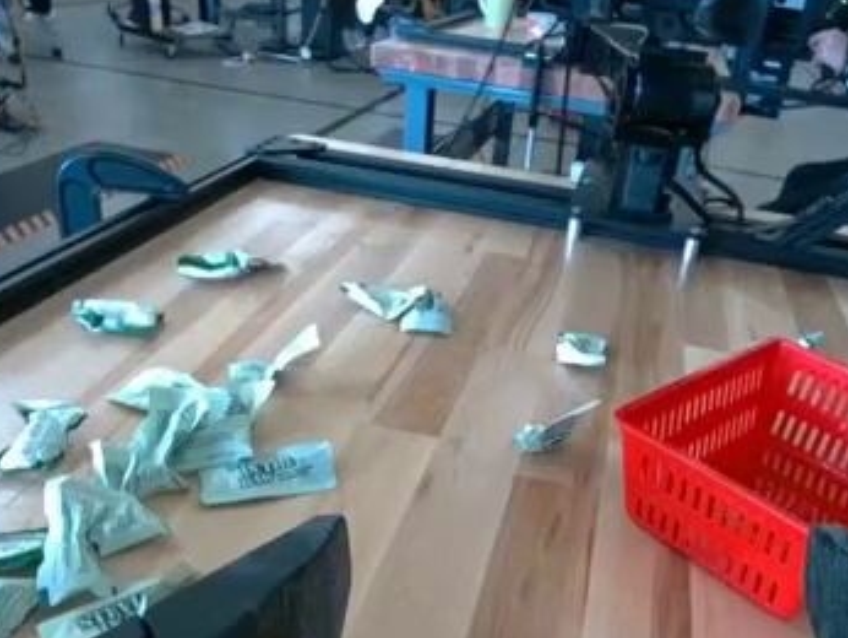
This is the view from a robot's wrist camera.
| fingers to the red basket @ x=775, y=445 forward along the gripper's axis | 32.5 cm |
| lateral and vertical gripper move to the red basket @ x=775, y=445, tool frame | right by 13.5 cm; down by 10.9 cm |
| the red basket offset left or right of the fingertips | right by 13.5 cm |
